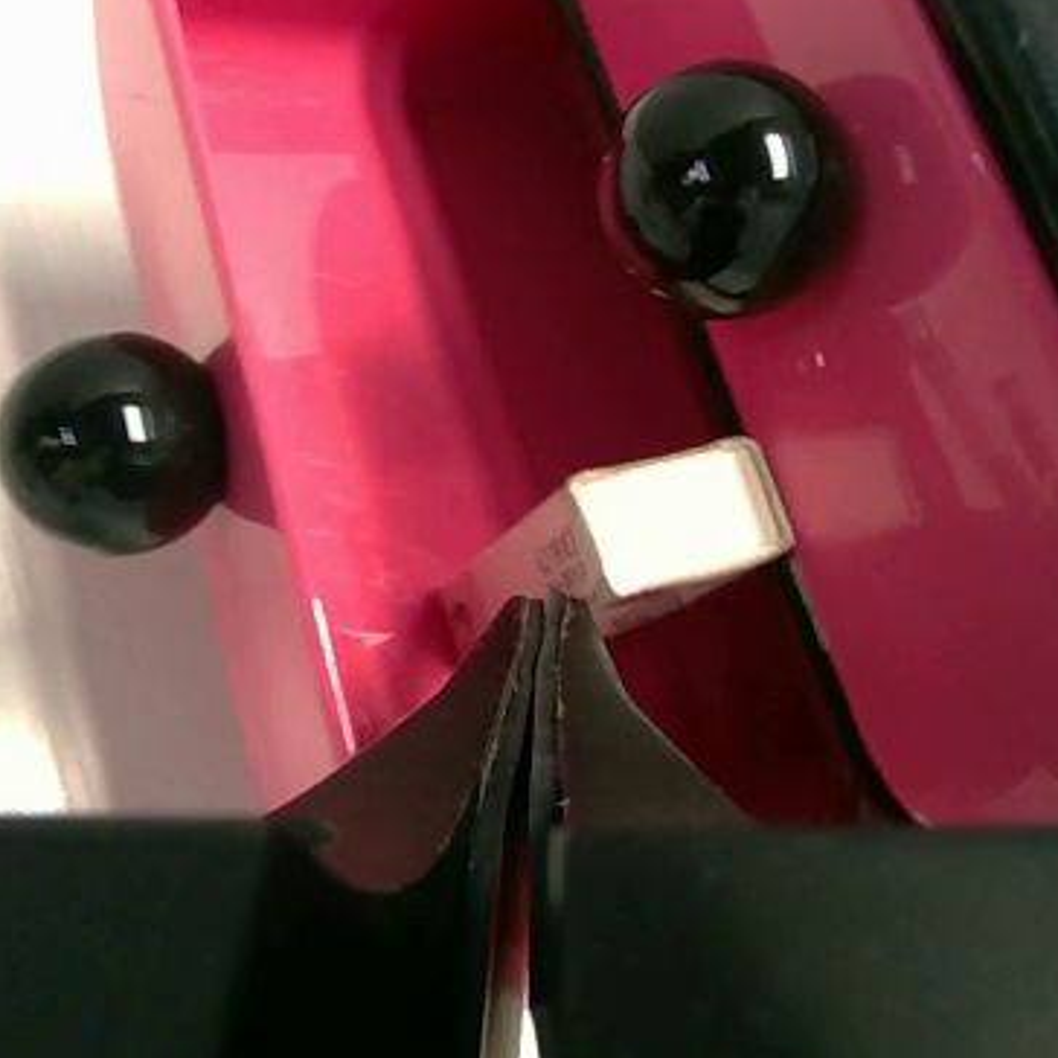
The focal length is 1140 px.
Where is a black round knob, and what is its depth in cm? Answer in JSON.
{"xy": [111, 425], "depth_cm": 13.8}
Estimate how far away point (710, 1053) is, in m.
0.03
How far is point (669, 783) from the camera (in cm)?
8.7
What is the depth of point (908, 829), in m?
0.03
